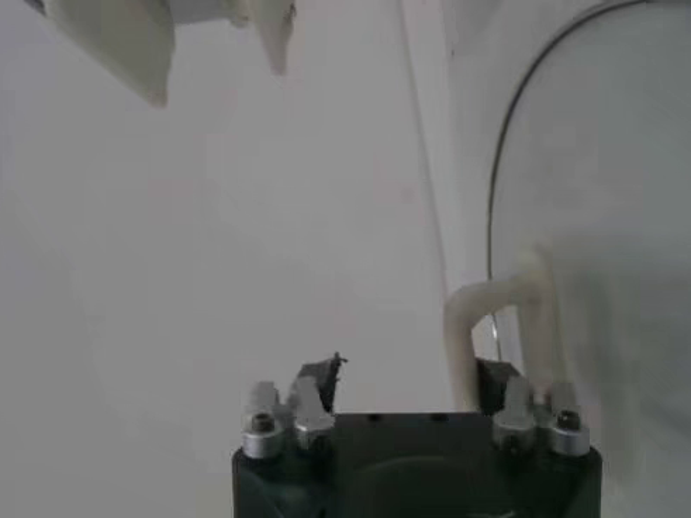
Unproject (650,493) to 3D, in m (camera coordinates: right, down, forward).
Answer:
(0.128, 0.098, 0.183)

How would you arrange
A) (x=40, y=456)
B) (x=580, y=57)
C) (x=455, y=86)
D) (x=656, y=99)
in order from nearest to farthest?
(x=656, y=99) → (x=580, y=57) → (x=455, y=86) → (x=40, y=456)

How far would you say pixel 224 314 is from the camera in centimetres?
50.6

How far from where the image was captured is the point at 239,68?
508 millimetres

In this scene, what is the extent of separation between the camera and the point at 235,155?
508 millimetres

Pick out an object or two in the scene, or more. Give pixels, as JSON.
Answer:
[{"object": "glass cover", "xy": [657, 227]}]

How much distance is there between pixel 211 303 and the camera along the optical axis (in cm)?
50.5

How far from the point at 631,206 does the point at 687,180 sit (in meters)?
0.03

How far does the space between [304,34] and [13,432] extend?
0.51 meters

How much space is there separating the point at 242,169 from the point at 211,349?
7.71 inches

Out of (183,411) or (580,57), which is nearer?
(580,57)

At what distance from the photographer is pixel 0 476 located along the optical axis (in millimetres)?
487

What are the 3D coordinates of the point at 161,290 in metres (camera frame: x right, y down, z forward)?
(-0.193, 0.033, 0.502)

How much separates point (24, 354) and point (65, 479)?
5.32 inches

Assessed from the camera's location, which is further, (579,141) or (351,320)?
(351,320)

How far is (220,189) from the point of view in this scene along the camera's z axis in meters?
0.51

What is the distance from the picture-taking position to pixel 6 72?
1.636ft

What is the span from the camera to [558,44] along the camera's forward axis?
0.660ft
